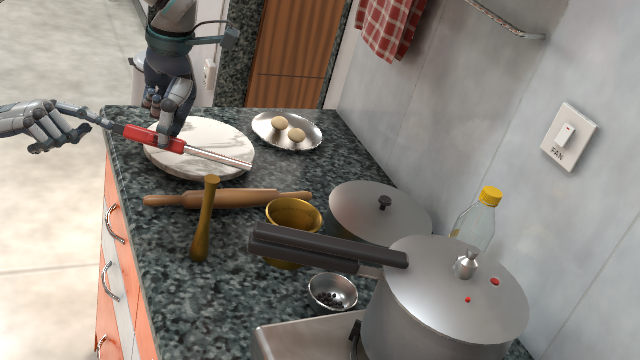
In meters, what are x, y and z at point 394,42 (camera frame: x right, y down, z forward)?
(0.160, -0.295, 1.291)

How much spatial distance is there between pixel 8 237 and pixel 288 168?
52.06 inches

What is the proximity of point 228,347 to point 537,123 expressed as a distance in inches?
24.72

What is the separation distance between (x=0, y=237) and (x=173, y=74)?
1638 millimetres

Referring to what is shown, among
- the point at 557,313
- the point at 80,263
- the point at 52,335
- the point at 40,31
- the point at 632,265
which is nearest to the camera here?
the point at 632,265

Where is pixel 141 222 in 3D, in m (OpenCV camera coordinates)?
(-0.324, 0.077, 1.091)

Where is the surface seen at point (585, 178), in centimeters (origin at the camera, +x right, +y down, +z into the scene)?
(41.6, -0.2, 94.3)

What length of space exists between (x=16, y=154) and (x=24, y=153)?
0.103ft

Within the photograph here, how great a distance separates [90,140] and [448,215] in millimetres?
2017

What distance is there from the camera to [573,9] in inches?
37.46

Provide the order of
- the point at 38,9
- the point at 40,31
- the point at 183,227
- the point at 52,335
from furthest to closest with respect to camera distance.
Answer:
the point at 38,9
the point at 40,31
the point at 52,335
the point at 183,227

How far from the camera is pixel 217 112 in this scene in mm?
1489

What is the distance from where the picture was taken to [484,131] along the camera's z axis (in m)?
1.140

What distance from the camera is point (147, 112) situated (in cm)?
140.8

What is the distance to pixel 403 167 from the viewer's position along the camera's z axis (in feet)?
4.528

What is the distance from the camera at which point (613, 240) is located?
2.961ft

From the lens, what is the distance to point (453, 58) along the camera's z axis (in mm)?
1212

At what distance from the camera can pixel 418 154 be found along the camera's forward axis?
1.327m

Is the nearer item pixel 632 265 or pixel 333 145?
pixel 632 265

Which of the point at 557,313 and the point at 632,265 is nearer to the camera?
the point at 632,265

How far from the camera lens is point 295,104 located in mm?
2745

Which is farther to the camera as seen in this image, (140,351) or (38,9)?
(38,9)

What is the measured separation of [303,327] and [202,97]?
2104 millimetres
